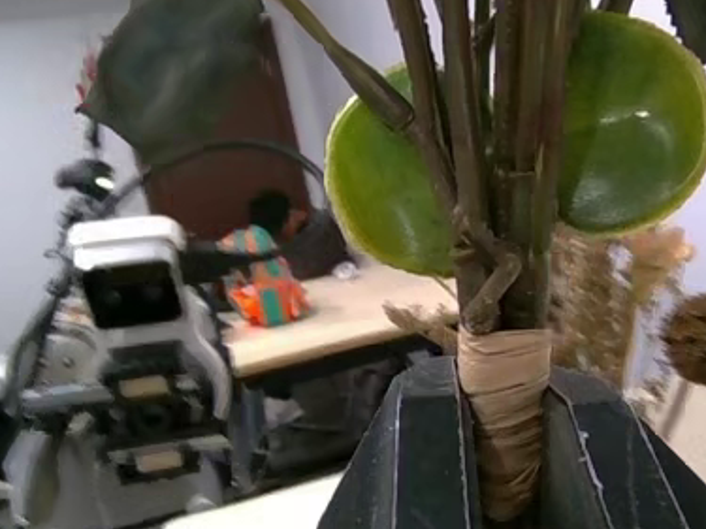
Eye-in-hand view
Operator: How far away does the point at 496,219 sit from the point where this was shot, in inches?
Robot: ~3.3 inches
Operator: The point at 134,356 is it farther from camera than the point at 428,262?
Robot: yes
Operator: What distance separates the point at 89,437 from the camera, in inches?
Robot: ~13.7 inches
